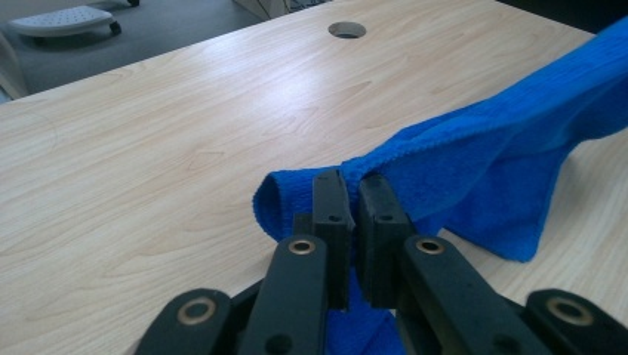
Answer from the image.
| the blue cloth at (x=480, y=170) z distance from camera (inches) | 6.6 |
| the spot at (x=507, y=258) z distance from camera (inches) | 8.1 |
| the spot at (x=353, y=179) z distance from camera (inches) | 4.5 |
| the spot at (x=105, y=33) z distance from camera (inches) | 62.8 |
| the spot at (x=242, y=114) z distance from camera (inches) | 11.7 |
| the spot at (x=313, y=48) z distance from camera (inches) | 15.0 |
